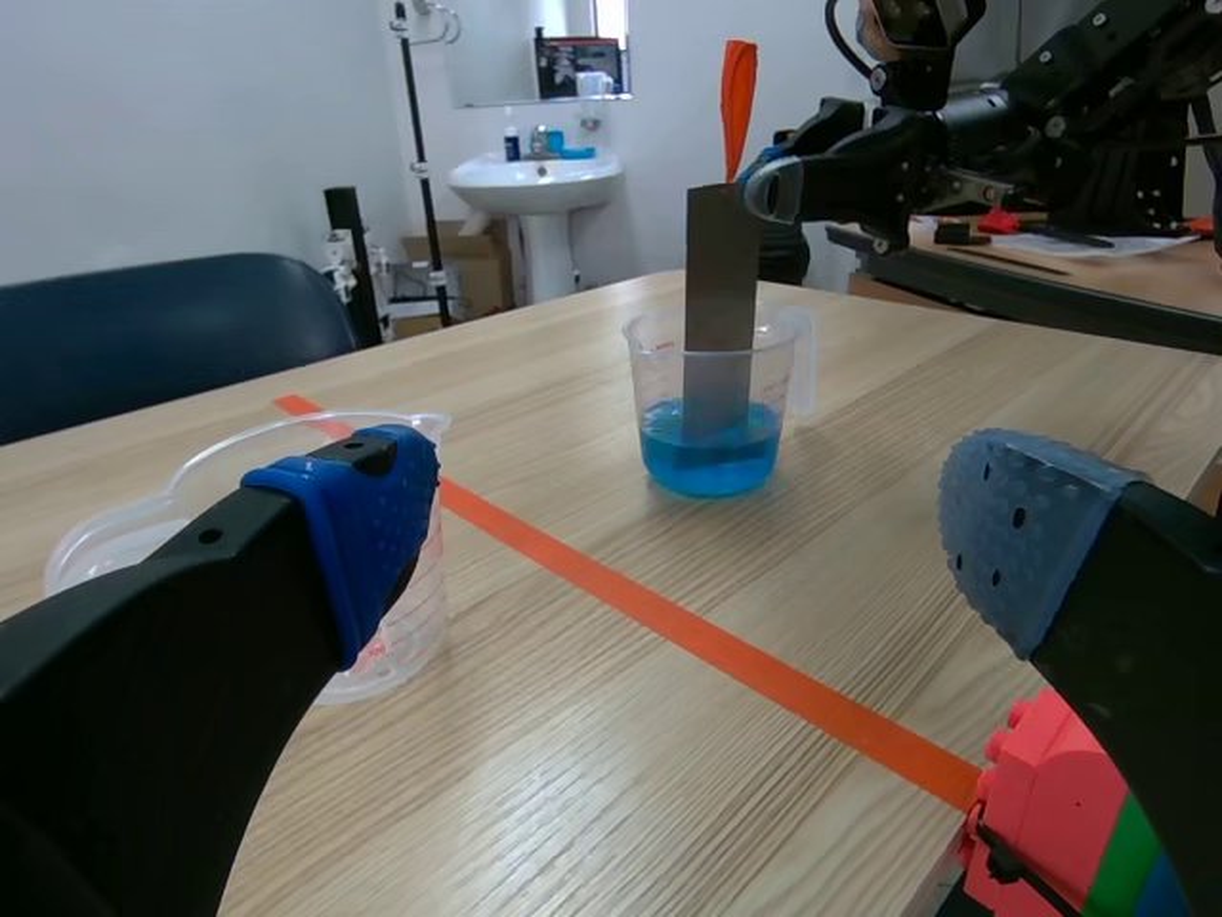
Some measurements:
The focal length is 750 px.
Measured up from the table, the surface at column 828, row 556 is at 0.0cm.
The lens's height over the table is 19.8cm.
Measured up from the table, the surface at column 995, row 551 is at 14.1cm.
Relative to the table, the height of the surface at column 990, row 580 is 13.6cm.
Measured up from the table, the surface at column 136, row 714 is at 15.1cm.
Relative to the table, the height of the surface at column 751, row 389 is 6.4cm.
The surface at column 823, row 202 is 14.7cm above the table.
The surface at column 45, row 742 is 15.6cm above the table.
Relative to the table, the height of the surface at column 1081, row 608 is 14.3cm.
